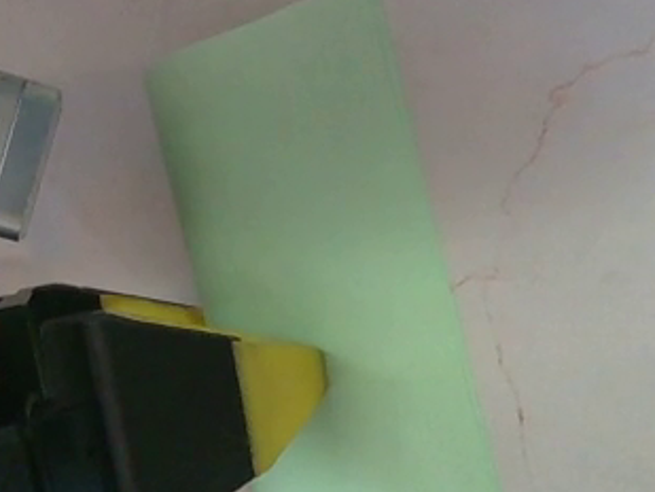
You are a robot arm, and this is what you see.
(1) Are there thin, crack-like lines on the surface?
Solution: Yes, on the right side.
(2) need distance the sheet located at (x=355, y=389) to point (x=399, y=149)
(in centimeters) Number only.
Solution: 8
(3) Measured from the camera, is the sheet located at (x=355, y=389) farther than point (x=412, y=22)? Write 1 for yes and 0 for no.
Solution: 1
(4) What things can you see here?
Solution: A pale green sheet, a black and yellow gripper finger, part of a clear or metallic grey object, and a whitish surface with thin lines.
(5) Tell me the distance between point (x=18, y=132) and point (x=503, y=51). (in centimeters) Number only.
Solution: 13
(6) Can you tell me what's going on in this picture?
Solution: A black and yellow gripper finger reaches over a pale green, paper-like sheet lying on a whitish surface with thin cracks or veins.
